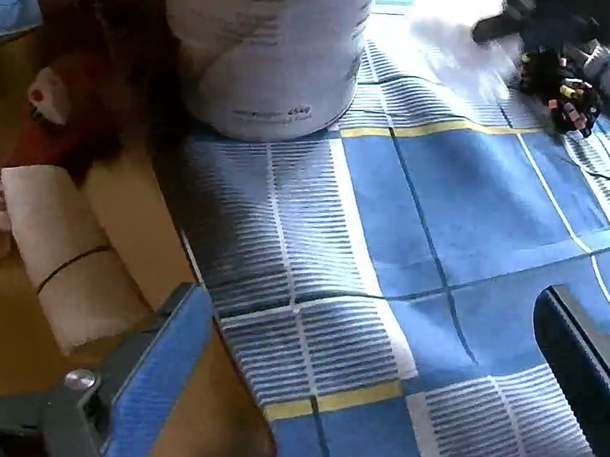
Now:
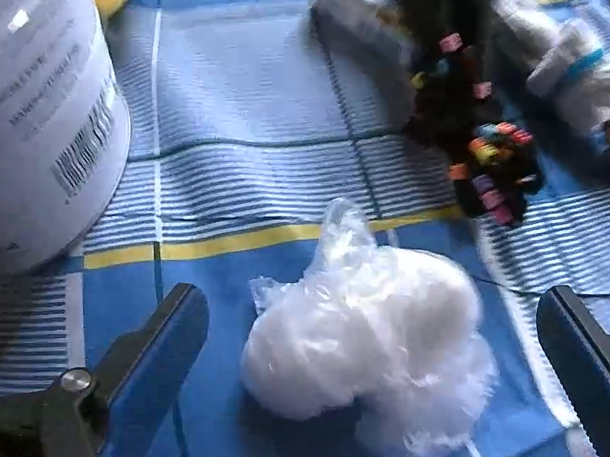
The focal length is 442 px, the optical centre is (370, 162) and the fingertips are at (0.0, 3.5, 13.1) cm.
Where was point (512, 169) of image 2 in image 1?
[584, 101]
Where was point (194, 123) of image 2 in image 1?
[396, 67]
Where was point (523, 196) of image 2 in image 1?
[591, 120]
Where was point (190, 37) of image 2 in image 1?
[376, 21]
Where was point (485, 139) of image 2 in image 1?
[568, 85]
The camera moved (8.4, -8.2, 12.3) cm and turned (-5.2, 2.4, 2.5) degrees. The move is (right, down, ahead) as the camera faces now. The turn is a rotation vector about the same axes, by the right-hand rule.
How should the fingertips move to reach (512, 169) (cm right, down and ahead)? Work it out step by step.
Match in image 1: (584, 101)
Lens distortion: too large to triangulate
Depth ~ 17.4 cm
Right of the camera ~ 5.8 cm
Down from the camera ~ 0.3 cm
Offset = (right, down, depth) - fingertips = (5.8, 0.3, 17.4) - (0.0, 3.5, 13.1) = (5.8, -3.2, 4.3) cm
Between the fingers? no
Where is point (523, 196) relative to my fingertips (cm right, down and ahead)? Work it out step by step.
Match in image 1: (591, 120)
Lens distortion: too large to triangulate
Depth ~ 17.4 cm
Right of the camera ~ 6.3 cm
Down from the camera ~ 1.4 cm
Offset = (right, down, depth) - fingertips = (6.3, 1.4, 17.4) - (0.0, 3.5, 13.1) = (6.3, -2.1, 4.3) cm
Between the fingers? no
